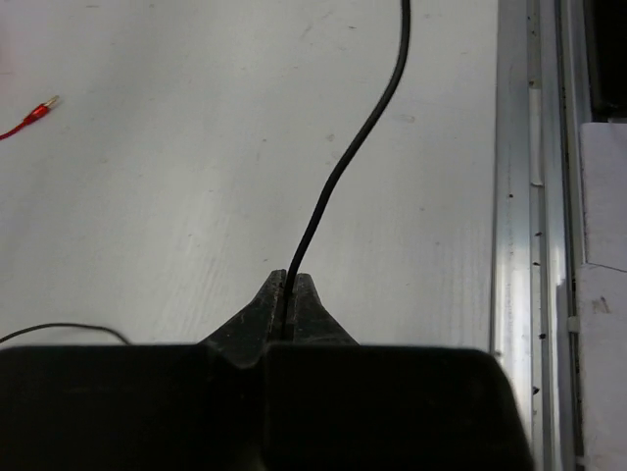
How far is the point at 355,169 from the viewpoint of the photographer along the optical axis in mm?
256

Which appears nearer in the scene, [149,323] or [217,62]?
[149,323]

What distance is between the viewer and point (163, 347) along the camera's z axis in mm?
35

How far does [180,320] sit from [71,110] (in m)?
0.224

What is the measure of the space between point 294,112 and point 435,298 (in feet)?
0.538

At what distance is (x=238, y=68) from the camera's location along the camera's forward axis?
308 millimetres

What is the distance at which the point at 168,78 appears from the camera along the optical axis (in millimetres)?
321

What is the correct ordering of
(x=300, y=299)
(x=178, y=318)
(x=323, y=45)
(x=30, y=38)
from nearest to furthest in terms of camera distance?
(x=300, y=299), (x=178, y=318), (x=323, y=45), (x=30, y=38)

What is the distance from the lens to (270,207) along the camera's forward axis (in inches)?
10.21

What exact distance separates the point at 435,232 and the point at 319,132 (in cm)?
10.6

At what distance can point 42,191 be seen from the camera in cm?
30.6

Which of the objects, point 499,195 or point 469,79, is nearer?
point 499,195

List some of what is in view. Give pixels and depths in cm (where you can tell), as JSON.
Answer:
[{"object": "thin dark cable", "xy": [348, 152]}, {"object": "metal table rail", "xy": [534, 235], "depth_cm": 22.1}]

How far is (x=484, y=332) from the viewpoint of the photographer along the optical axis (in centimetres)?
20.7

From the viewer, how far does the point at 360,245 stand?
0.780 ft

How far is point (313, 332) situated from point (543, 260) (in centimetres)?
18.3

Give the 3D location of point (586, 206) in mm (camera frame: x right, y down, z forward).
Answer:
(158, -18, 215)

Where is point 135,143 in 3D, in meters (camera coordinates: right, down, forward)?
(-0.135, -0.076, 0.303)
